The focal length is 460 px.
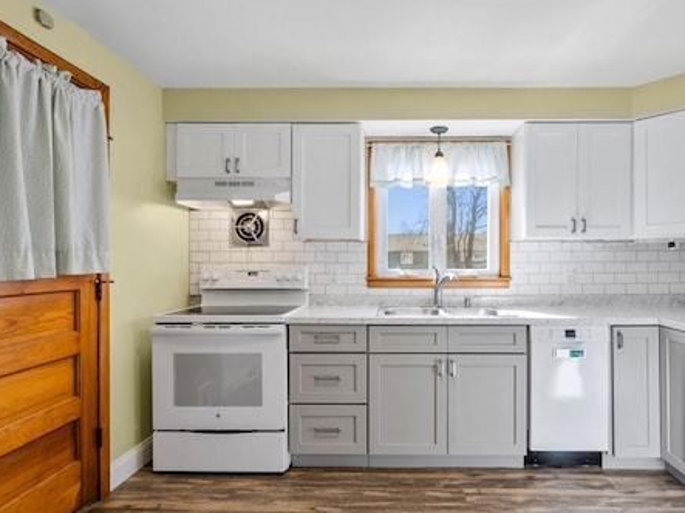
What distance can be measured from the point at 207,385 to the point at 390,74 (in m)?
2.16

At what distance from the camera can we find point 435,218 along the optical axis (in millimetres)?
3503

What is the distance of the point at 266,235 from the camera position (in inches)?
136

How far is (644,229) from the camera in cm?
281

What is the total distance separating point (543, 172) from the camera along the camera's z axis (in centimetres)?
298

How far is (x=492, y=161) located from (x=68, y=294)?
108 inches

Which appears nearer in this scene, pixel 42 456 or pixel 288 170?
pixel 42 456

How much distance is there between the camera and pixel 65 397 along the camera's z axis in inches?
93.4

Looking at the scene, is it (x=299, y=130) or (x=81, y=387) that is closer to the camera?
(x=81, y=387)

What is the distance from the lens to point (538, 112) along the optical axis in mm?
2953

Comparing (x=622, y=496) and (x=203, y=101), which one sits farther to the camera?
(x=203, y=101)

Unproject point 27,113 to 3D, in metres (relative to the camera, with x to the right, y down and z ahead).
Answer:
(-1.29, -0.59, 2.05)

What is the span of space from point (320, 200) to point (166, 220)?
40.7 inches

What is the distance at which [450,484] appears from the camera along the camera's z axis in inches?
101

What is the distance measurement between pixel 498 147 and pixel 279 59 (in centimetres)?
167

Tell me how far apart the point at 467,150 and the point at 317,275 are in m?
1.45

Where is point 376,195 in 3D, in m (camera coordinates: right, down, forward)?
(0.27, -0.47, 3.54)

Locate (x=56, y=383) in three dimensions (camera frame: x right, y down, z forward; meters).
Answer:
(-1.32, 0.59, 2.31)

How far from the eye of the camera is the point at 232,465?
2805 mm

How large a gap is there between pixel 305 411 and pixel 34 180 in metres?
1.80

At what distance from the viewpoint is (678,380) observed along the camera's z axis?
7.85ft
